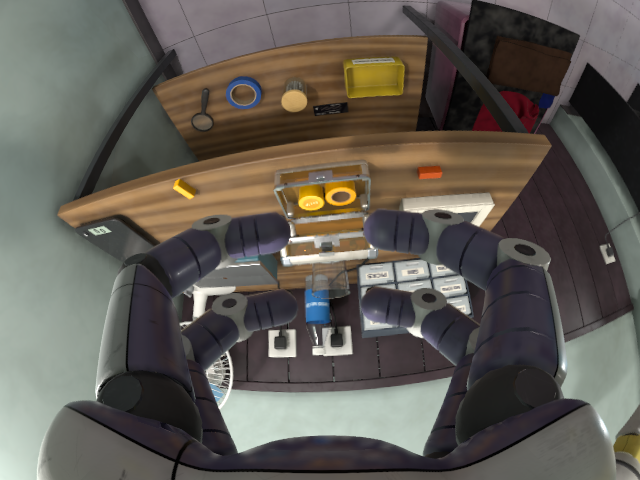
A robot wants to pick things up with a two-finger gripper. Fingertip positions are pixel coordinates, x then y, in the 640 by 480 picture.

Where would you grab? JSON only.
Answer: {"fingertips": [[171, 174], [197, 197]]}

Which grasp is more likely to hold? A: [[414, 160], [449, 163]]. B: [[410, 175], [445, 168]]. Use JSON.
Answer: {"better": "B", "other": "slips"}

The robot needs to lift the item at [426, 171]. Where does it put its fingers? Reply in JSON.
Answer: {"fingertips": [[411, 169], [445, 171]]}

